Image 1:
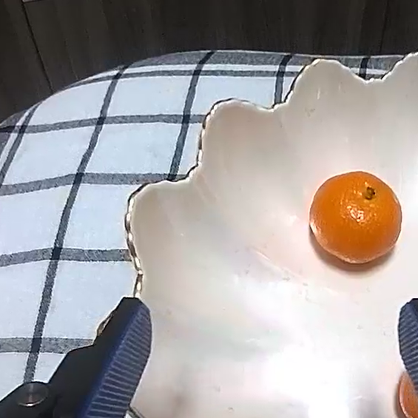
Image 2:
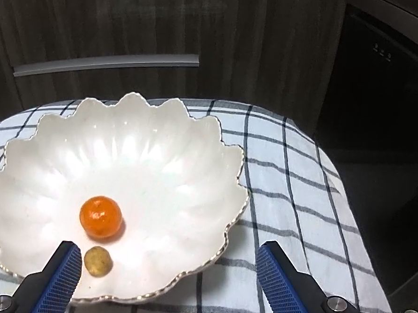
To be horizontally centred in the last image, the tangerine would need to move right.
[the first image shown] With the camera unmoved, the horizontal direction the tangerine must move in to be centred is left.
